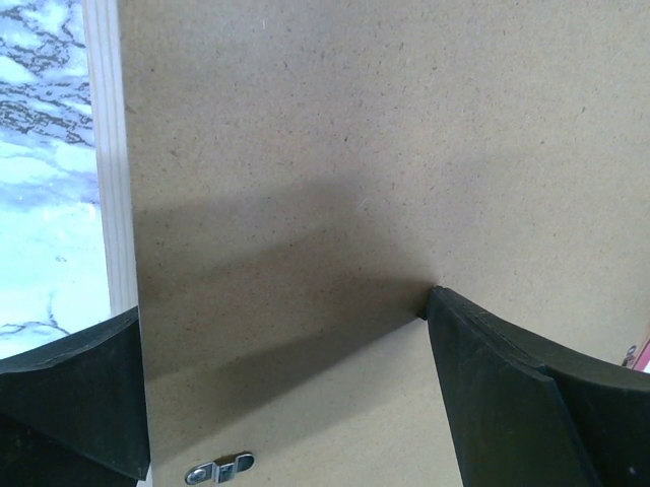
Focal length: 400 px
[request] Could you estimate how far the board at (x=356, y=152) is from the camera?
[reply] 11.1cm.
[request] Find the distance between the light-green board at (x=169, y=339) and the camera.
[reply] Light-green board not visible.
